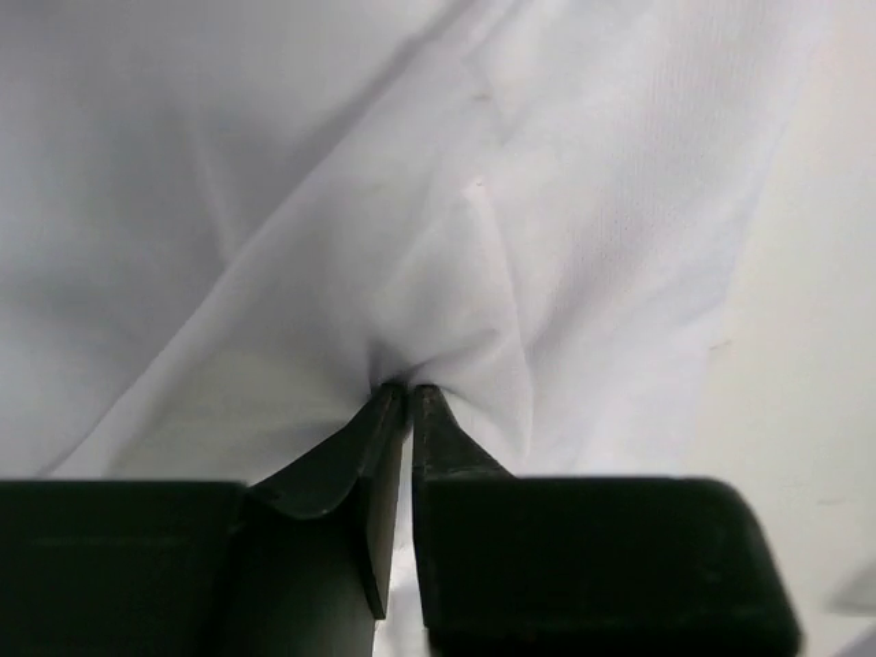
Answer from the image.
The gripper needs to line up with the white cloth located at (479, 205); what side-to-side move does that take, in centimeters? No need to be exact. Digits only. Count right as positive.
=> +2
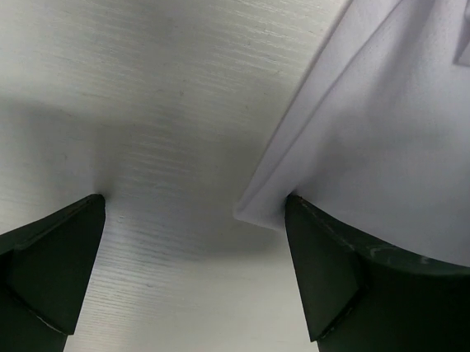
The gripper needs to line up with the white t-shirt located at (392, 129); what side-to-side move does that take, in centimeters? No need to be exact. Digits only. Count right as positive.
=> +8
